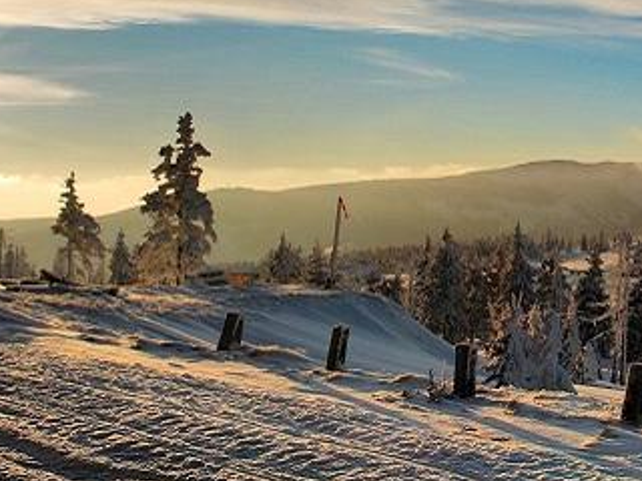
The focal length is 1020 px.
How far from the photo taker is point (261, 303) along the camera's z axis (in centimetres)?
3681

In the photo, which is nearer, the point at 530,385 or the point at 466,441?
the point at 466,441

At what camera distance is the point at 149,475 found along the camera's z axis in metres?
9.99

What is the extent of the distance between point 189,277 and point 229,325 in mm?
28598

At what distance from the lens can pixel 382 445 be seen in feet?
37.6

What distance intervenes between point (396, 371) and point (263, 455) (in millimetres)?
13799

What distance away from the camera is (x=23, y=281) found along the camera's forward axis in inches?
1385

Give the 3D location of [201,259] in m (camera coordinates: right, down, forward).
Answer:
(-6.08, 0.97, 51.69)

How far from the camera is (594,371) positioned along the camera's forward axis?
7805 centimetres

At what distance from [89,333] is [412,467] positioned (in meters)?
12.9

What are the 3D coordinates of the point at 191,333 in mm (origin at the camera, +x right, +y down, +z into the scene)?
(-3509, 2528, 27485)

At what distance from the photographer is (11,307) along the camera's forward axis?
2404 cm

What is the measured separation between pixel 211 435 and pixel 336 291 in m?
31.6

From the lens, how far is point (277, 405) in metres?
13.6

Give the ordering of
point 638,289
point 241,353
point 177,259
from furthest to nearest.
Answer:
1. point 638,289
2. point 177,259
3. point 241,353

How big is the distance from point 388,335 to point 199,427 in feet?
93.8

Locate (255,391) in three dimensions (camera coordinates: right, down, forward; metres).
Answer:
(-0.94, 2.17, 14.61)

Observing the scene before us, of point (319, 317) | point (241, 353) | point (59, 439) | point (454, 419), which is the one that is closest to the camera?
point (59, 439)

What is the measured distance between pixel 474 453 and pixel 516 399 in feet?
13.8

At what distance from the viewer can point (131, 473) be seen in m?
10.0

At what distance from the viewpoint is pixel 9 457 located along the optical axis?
409 inches

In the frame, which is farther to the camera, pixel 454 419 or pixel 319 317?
pixel 319 317

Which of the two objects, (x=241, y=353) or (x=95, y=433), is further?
(x=241, y=353)
